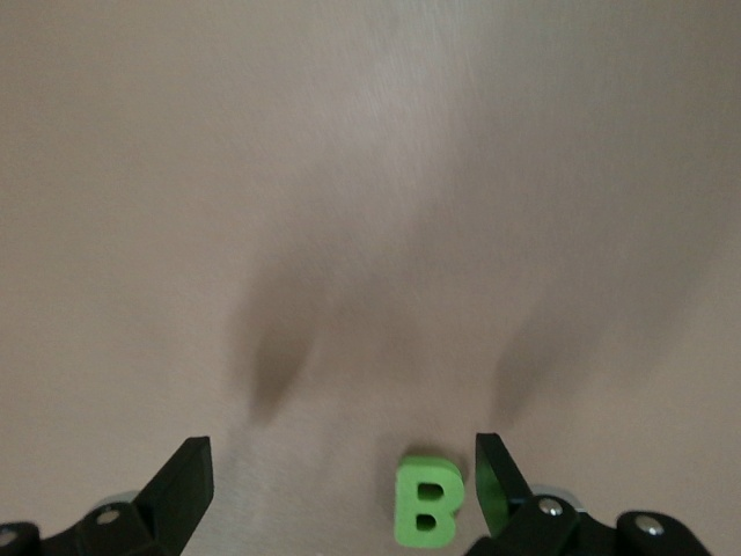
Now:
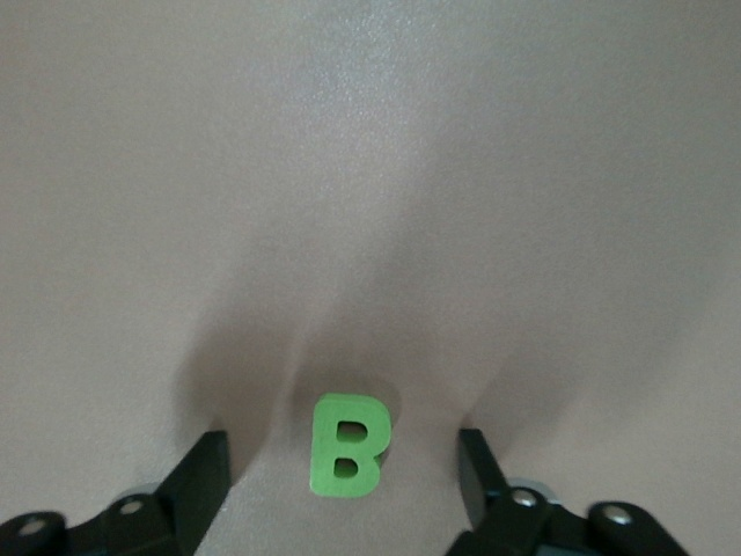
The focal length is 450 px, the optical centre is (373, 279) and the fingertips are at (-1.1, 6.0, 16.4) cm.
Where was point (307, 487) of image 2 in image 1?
[392, 538]
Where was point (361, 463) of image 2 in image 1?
[439, 518]
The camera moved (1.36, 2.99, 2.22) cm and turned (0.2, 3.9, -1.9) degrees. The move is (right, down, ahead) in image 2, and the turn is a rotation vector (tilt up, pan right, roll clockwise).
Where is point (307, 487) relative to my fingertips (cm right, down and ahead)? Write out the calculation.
In image 1: (392, 538)
Lens distortion: small
With the camera's turn undone = (392, 538) rotated by (-0.2, -3.9, 1.9) degrees = (353, 540)
Parallax in y = 540 - 487 = 53 px
Pixels from centre = 540 - 279 = 261 px
Depth = (focal length * move down - pixels from centre * move ahead) / parallax = (450 * 2.99 - 261 * 2.22) / 53 = (1345.5 - 579.42) / 53 = 766.08 / 53 = 14.5 cm
Right of the camera = (x - centre x) * depth / focal length = (307 - 373) * 14.5 / 450 = -2.1 cm
Down from the camera = (y - centre y) * depth / focal length = (487 - 279) * 14.5 / 450 = 6.7 cm
Offset = (right, down, depth) - fingertips = (-2.1, 6.7, 14.5) - (-1.1, 6.0, 16.4) = (-1.0, 0.7, -1.9) cm
Would the fingertips close on that exact spot? yes
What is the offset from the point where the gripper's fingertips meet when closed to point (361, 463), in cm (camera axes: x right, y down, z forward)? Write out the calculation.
In image 1: (439, 518)
Lens distortion: small
With the camera's turn undone = (439, 518) rotated by (-0.2, -3.9, 1.9) degrees = (400, 520)
Parallax in y = 520 - 463 = 57 px
Pixels from centre = 520 - 279 = 241 px
Depth = (focal length * move down - pixels from centre * move ahead) / parallax = (450 * 2.99 - 241 * 2.22) / 57 = (1345.5 - 535.02) / 57 = 810.48 / 57 = 14.2 cm
Right of the camera = (x - centre x) * depth / focal length = (361 - 373) * 14.2 / 450 = -0.4 cm
Down from the camera = (y - centre y) * depth / focal length = (463 - 279) * 14.2 / 450 = 5.8 cm
Offset = (right, down, depth) - fingertips = (-0.4, 5.8, 14.2) - (-1.1, 6.0, 16.4) = (0.7, -0.2, -2.2) cm
Would the fingertips close on that exact spot? yes
